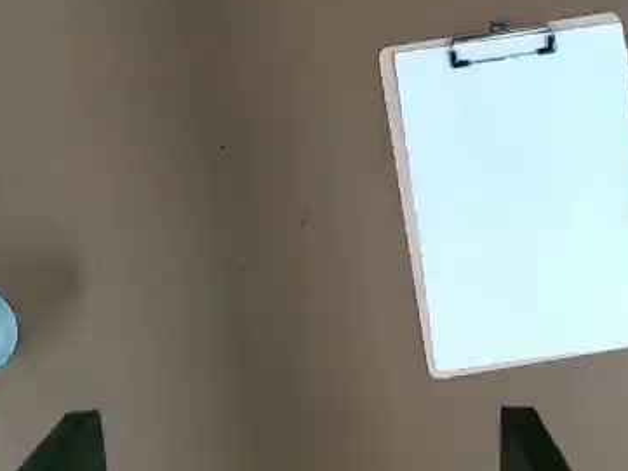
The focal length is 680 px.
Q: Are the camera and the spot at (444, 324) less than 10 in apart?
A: No
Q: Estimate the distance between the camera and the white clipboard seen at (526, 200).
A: 24.1 in
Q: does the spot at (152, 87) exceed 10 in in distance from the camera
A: Yes
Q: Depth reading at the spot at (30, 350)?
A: 25.6 in
